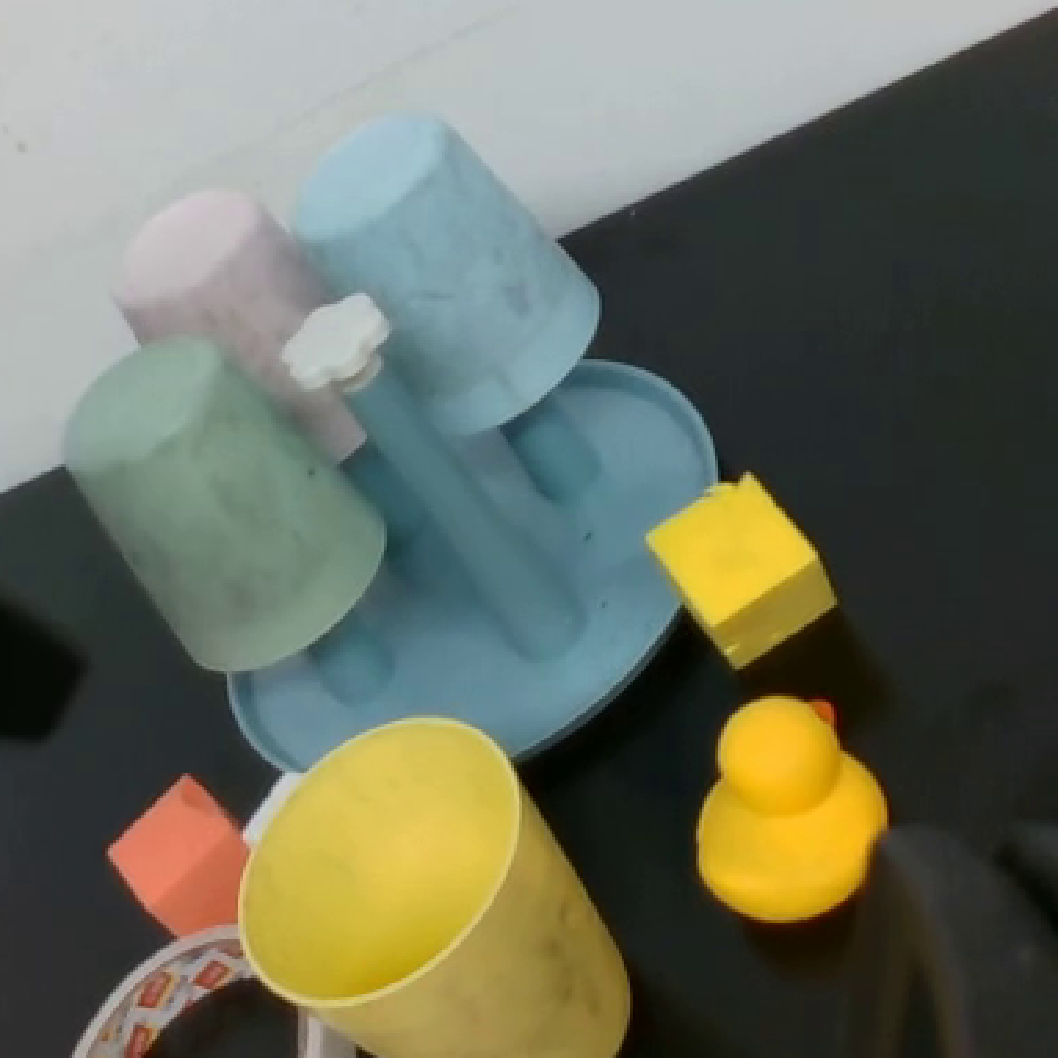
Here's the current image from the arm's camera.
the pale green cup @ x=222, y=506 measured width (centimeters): 5.4
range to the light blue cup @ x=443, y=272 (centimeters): 42.5
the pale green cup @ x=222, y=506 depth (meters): 0.399
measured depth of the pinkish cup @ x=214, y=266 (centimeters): 43.2
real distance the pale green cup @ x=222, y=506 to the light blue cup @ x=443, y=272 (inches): 3.4
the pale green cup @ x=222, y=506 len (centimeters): 8.6
